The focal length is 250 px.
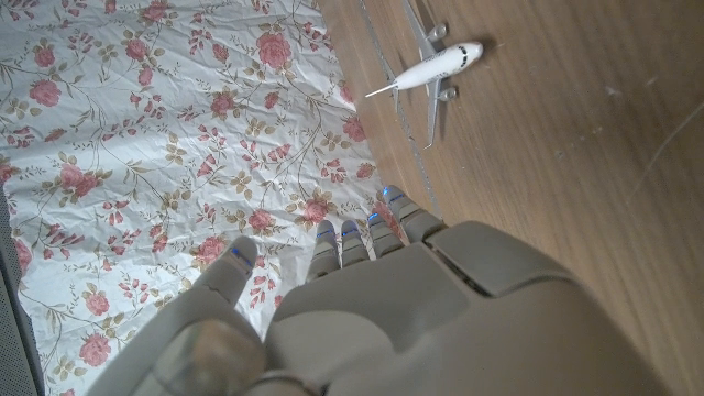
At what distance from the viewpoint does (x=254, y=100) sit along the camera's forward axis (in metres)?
0.60

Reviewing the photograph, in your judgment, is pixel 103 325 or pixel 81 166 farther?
pixel 81 166

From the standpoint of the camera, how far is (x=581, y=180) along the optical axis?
12.9 cm

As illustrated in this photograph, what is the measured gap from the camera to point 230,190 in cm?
56.7

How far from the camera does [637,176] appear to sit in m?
0.10

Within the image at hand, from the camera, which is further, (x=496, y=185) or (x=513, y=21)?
(x=496, y=185)

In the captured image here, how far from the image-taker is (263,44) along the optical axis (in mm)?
610

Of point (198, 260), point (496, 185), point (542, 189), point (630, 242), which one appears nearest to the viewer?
point (630, 242)

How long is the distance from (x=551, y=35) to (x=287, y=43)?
0.62 m

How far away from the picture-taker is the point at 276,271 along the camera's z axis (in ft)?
1.73

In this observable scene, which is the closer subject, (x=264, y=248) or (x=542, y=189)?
(x=542, y=189)

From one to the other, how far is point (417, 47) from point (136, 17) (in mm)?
750

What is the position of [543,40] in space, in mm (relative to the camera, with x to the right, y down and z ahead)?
(99, -75, 123)

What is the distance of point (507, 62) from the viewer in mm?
147

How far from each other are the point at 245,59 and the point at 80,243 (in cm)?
52.6

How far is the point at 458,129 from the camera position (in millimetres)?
218

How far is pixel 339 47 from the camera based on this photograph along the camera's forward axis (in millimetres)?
549

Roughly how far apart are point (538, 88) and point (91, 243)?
2.561 ft

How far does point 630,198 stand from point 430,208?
0.23 m

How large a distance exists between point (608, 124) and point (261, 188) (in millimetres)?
554

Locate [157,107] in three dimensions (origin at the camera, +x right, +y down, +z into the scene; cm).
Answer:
(-45.6, -21.5, 59.6)

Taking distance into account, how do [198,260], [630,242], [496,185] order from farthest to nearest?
[198,260], [496,185], [630,242]

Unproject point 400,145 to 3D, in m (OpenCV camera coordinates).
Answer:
(0.083, -0.082, 0.378)
